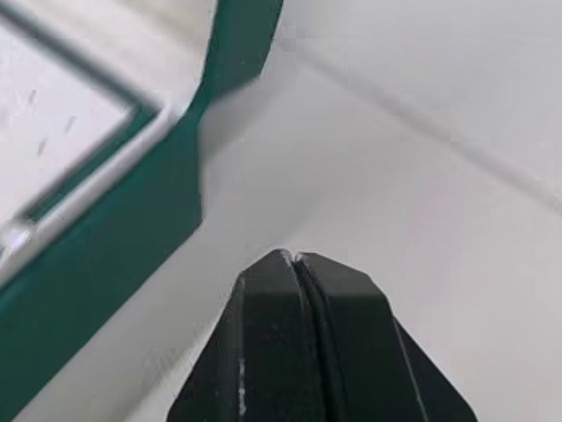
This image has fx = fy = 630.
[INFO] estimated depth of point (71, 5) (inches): 6.6
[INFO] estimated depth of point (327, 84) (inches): 9.4
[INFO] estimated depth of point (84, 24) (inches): 6.4
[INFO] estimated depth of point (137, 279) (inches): 7.4
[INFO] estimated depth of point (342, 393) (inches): 2.5
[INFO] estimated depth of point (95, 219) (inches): 5.6
